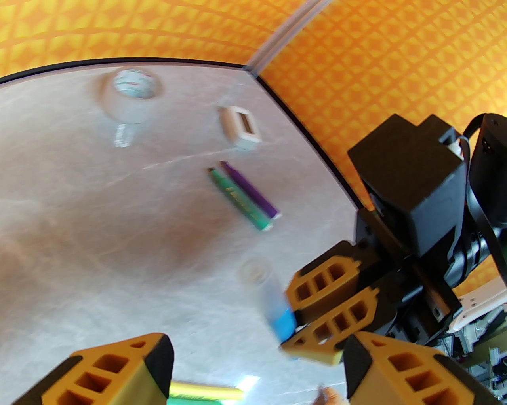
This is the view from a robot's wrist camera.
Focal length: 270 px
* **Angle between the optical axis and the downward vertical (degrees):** 51
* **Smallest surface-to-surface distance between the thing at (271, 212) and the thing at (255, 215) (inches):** 0.5
